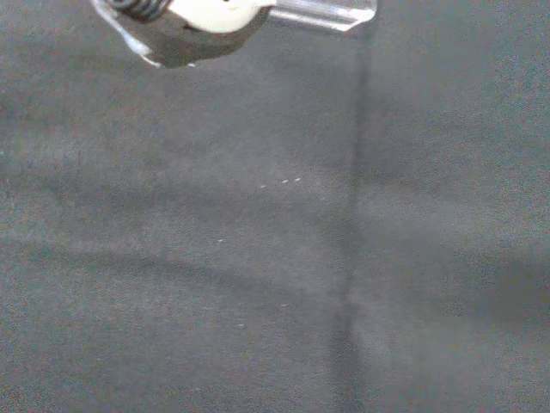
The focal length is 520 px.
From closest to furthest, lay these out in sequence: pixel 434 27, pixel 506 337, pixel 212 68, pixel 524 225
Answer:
pixel 506 337
pixel 524 225
pixel 212 68
pixel 434 27

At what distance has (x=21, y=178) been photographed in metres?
0.222

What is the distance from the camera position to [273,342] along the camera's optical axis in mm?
199

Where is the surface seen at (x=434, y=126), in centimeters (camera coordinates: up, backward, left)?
(4.1, -26.9, -8.0)

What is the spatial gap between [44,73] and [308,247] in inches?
5.99

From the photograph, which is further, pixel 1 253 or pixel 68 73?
pixel 68 73

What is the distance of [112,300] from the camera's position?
19.9cm

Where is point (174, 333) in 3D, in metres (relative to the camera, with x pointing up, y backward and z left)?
(-0.047, -0.196, 0.038)

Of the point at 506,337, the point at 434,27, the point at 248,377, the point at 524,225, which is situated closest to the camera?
the point at 248,377

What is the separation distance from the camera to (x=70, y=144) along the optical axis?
234 millimetres

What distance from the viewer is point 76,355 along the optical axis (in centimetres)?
18.7

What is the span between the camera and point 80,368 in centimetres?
18.5

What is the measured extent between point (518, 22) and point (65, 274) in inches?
11.55

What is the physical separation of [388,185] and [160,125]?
110 millimetres

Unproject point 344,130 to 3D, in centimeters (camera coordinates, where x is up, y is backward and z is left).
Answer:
(3.8, -25.9, -3.3)

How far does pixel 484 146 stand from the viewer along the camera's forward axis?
266 millimetres

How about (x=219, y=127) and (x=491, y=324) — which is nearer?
(x=491, y=324)

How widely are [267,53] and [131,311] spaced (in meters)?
0.155

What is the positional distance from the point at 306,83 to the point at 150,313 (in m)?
0.143

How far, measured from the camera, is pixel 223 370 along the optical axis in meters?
0.191

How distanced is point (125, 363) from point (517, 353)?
15.1 centimetres

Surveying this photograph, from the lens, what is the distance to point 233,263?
0.214 meters

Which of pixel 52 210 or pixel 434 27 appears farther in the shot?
pixel 434 27
